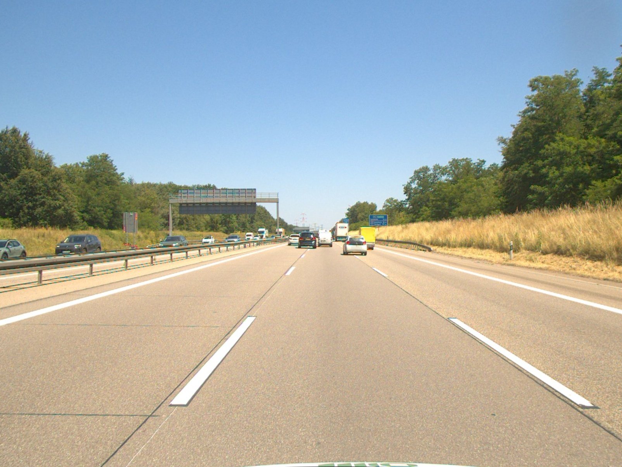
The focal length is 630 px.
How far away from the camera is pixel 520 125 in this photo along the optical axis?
207 feet

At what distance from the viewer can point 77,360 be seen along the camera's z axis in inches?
292

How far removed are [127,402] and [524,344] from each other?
546 centimetres

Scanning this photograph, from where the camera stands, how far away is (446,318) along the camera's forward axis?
11154 millimetres

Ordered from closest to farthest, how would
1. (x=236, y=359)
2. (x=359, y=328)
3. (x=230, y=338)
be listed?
(x=236, y=359) < (x=230, y=338) < (x=359, y=328)

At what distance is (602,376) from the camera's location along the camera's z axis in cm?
667

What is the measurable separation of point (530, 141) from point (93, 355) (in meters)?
62.9

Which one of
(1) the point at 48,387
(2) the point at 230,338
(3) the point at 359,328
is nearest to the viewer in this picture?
(1) the point at 48,387

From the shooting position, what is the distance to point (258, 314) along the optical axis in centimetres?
1171

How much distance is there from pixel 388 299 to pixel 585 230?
66.2ft

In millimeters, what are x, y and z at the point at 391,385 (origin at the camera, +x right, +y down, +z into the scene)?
(801, 1448, 6251)

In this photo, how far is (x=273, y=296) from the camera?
1520cm

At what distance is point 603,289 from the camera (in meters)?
17.7

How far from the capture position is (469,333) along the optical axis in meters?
9.70

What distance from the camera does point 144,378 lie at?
6.54 meters

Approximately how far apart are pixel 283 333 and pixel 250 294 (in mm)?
6342

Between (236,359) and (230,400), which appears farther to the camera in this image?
(236,359)

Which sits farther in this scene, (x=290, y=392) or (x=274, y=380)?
(x=274, y=380)

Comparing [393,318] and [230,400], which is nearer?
[230,400]

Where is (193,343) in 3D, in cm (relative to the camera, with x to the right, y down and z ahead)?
(-162, 143, 870)

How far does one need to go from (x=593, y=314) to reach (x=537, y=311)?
105 cm

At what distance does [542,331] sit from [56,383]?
718cm

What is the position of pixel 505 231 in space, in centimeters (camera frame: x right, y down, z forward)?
(1320, -14, 4205)
